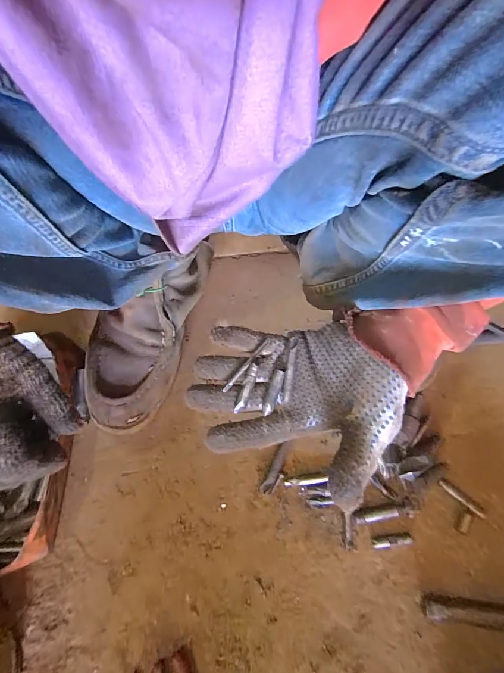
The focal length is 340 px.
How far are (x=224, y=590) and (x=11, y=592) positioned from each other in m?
0.222

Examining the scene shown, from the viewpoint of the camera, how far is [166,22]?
122 millimetres

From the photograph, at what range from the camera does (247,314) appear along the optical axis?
48.2 cm

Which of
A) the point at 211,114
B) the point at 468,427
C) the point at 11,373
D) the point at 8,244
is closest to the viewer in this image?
the point at 211,114

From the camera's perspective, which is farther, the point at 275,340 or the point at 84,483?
the point at 84,483

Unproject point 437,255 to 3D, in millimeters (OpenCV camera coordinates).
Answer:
(94, -41, 174)

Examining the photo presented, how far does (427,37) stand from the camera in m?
0.109

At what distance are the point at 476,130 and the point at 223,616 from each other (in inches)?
16.76

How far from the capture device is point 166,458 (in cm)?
41.9

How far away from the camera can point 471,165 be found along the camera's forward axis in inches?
4.26

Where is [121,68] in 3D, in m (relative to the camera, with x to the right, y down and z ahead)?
(-0.055, -0.113, 0.145)

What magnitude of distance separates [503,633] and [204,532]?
30.1 centimetres

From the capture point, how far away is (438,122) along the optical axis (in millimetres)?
110

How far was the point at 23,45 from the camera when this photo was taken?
0.132 metres

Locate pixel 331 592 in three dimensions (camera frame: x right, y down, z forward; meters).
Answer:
(0.081, 0.261, 0.353)

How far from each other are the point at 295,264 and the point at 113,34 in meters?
0.389

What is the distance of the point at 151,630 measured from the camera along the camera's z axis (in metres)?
0.343

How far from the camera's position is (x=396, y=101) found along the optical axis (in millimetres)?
125

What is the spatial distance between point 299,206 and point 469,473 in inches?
13.99

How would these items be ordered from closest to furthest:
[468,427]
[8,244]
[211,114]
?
[211,114]
[8,244]
[468,427]

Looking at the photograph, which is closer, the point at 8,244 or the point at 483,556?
the point at 8,244

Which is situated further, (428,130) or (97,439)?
(97,439)

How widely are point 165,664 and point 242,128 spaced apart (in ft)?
1.468
